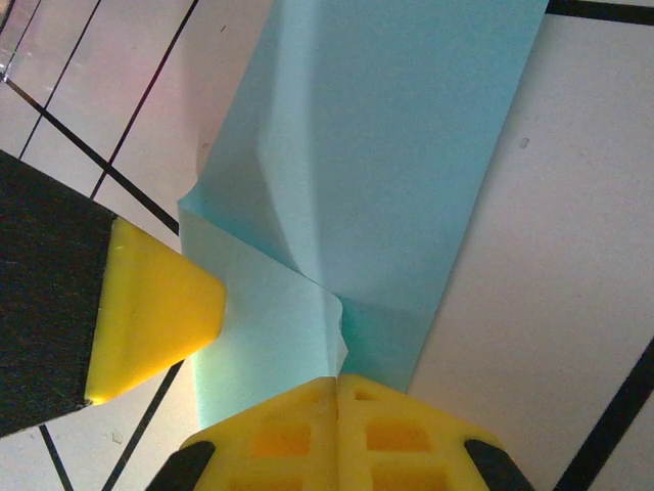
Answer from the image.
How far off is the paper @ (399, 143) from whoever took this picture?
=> 4 inches
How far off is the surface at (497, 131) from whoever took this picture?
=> 4 inches
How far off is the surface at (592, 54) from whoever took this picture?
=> 3 inches
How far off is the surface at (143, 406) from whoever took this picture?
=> 5 inches
